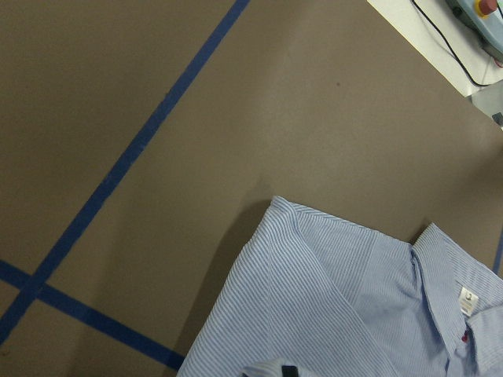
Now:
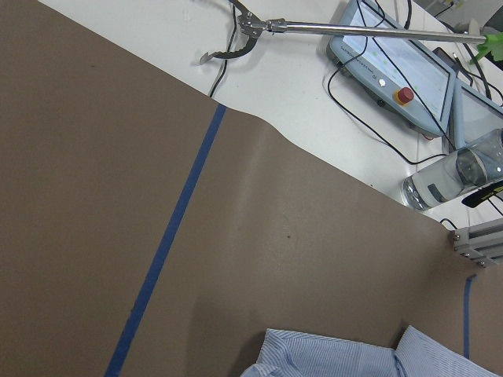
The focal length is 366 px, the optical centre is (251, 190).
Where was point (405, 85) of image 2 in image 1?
out of view
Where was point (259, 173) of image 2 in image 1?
[319, 15]
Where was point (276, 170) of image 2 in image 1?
[337, 18]
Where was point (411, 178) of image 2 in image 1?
[471, 97]
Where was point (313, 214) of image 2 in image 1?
[369, 75]
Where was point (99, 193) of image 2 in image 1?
out of view
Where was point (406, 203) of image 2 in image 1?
hidden
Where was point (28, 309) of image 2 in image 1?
[59, 61]
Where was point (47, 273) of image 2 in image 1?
[83, 35]
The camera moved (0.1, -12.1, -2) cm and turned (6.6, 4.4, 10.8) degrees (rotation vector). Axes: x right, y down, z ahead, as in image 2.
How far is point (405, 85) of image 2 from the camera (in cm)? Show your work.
In image 1: out of view, so can't triangulate
Estimated depth ≈ 72.5 cm
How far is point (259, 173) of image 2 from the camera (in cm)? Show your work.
In image 1: (319, 15)
Lens distortion: small
Corrected for the turn = (319, 15) rotated by (-6.6, -4.4, -10.8) degrees = (260, 59)
Parallax in y = 59 − 173 = -114 px
Pixels from centre = 59 − 190 = -131 px
Depth = (focal length × move down − pixels from centre × move ahead) ÷ parallax = (366 × (-12.1) − (-131) × (-2)) ÷ (-114) = (-4428.6 − 262) ÷ (-114) = -4690.6 ÷ (-114) = 41.1 cm
